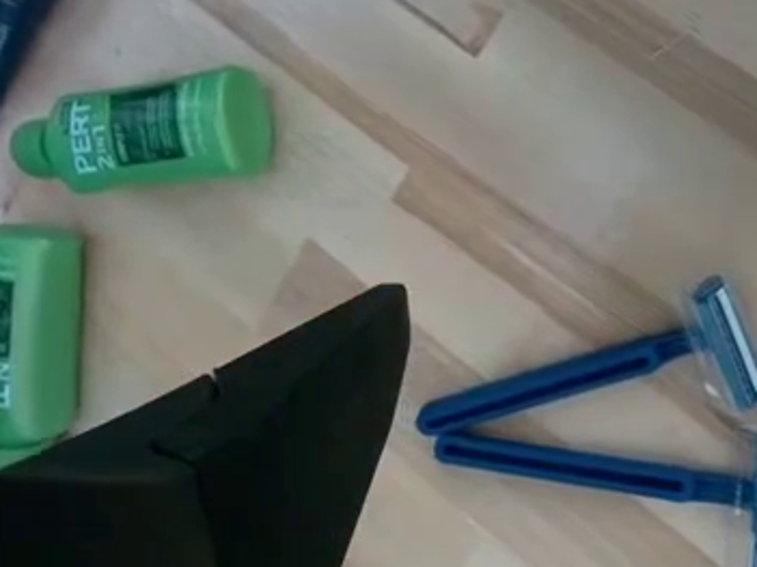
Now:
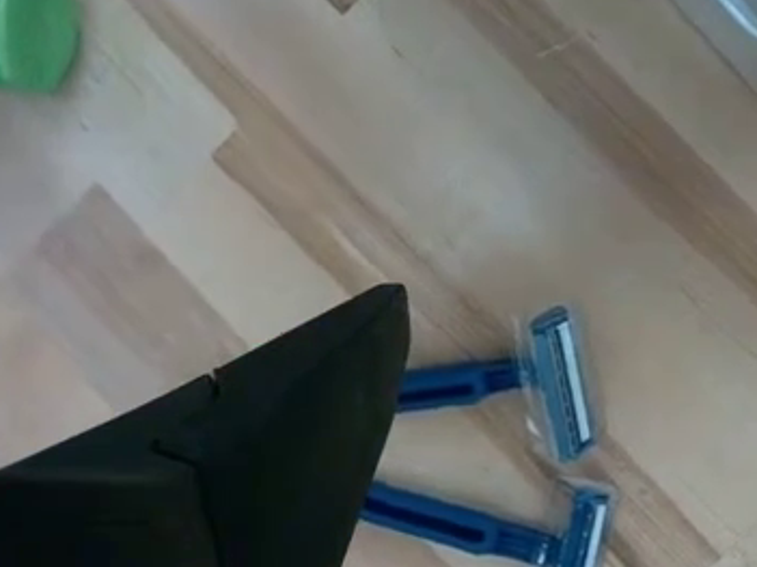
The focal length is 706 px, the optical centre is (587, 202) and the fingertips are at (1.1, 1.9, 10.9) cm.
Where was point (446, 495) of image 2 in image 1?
[642, 455]
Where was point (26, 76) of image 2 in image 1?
[246, 164]
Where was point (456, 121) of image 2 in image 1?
[590, 130]
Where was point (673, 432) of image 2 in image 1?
out of view
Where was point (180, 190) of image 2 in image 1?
[372, 232]
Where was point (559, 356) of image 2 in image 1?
[722, 319]
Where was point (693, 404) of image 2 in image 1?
out of view
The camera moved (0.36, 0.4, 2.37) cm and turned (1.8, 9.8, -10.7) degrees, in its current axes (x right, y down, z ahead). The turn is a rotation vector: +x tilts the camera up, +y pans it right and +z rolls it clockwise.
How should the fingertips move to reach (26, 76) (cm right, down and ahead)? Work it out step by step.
Match in image 1: (246, 164)
Lens distortion: small
With the camera's turn undone = (246, 164) rotated by (-1.8, -9.8, 10.7) degrees = (97, 102)
Disparity in x = 97 - 26 = 71 px
Pixels from centre = 97 - 587 = -490 px
Depth = (focal length * move right - pixels from centre * move ahead) / disparity = (706 * 0.36 - (-490) * 2.37) / 71 = (254.16 - (-1161.3)) / 71 = 1415.46 / 71 = 19.9 cm
Right of the camera: about -16.0 cm
Down from the camera: about -3.6 cm
Offset = (right, down, depth) - fingertips = (-16.0, -3.6, 19.9) - (1.1, 1.9, 10.9) = (-17.1, -5.5, 9.0) cm
Would the fingertips close on that exact spot? no
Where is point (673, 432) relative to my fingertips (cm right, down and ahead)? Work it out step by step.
Match in image 1: out of view, so can't triangulate
Depth: about 19.6 cm
Right of the camera = (x - centre x) * depth / focal length = (673 - 587) * 19.6 / 706 = 2.4 cm
Down from the camera = (y - centre y) * depth / focal length = (432 - 202) * 19.6 / 706 = 6.4 cm
Offset = (right, down, depth) - fingertips = (2.4, 6.4, 19.6) - (1.1, 1.9, 10.9) = (1.3, 4.5, 8.7) cm
Would the fingertips close on that exact spot? no
